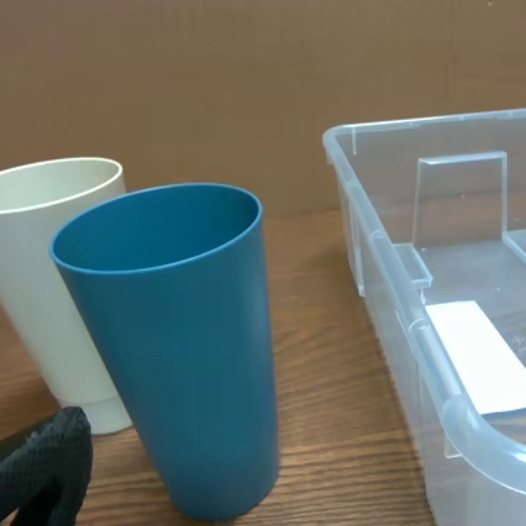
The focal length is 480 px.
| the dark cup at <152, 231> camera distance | 248 millimetres |
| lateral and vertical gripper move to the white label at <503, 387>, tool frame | right 122 millimetres, then down 149 millimetres |
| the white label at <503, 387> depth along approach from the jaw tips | 187 millimetres |
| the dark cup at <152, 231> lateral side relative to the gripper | left |
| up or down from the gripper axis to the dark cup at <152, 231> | down |
